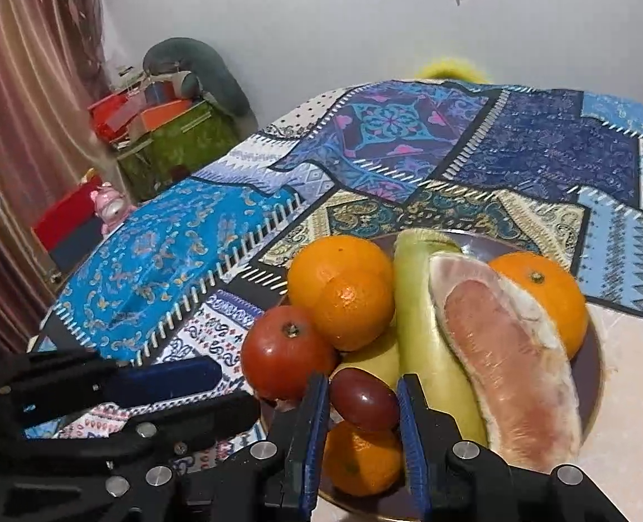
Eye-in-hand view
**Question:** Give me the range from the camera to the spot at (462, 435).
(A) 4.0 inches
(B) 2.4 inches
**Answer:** (A) 4.0 inches

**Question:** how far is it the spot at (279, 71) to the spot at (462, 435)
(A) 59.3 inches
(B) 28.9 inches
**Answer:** (A) 59.3 inches

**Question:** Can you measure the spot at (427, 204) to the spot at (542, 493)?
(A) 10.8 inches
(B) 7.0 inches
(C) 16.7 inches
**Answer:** (A) 10.8 inches

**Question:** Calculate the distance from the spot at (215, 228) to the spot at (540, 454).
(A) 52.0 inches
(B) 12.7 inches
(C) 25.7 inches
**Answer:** (B) 12.7 inches

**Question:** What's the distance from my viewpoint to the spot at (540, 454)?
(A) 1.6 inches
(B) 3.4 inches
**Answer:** (B) 3.4 inches

